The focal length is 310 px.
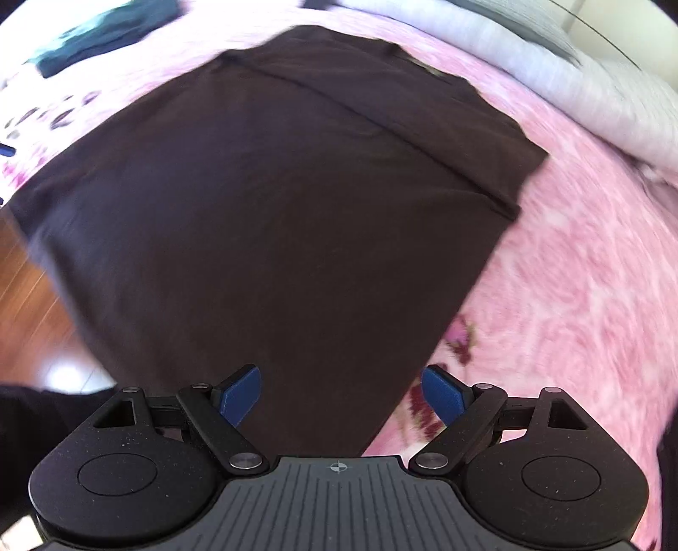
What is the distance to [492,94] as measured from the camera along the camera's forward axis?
42.1cm

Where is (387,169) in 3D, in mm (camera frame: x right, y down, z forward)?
(57, -123, 295)

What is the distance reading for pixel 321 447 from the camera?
0.656 ft

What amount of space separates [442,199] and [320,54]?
0.329 meters

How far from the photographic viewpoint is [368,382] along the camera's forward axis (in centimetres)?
22.1

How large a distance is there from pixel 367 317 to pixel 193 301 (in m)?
0.136

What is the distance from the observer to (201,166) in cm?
28.3

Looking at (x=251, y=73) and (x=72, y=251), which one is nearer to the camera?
(x=72, y=251)

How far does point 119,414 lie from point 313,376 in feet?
0.516

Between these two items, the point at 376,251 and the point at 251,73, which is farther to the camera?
the point at 251,73

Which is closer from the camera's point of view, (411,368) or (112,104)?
(411,368)

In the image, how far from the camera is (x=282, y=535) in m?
0.037

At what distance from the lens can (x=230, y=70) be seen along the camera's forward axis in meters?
0.361

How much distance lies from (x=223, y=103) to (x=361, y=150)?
0.623 ft

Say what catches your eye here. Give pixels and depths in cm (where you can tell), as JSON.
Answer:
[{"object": "dark teal garment", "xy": [106, 30]}, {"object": "pink floral bedspread", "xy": [584, 296], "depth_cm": 27.6}, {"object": "white striped duvet", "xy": [593, 76]}, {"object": "dark brown T-shirt", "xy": [271, 204], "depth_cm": 27.0}]

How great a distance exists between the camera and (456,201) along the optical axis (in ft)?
0.949

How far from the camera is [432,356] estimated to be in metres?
0.231

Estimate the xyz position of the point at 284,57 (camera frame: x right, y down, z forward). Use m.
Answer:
(-0.070, -0.363, 0.382)
